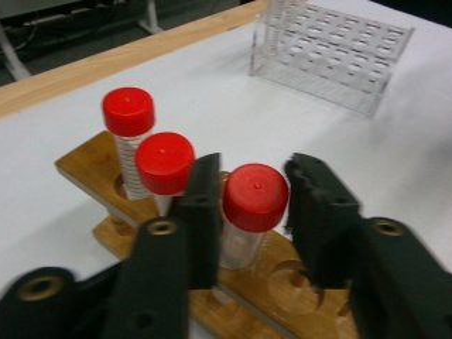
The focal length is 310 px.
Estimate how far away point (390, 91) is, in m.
0.37
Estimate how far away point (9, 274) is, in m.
0.21
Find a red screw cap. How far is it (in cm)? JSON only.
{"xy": [165, 151], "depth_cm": 9.7}
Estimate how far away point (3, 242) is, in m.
0.22
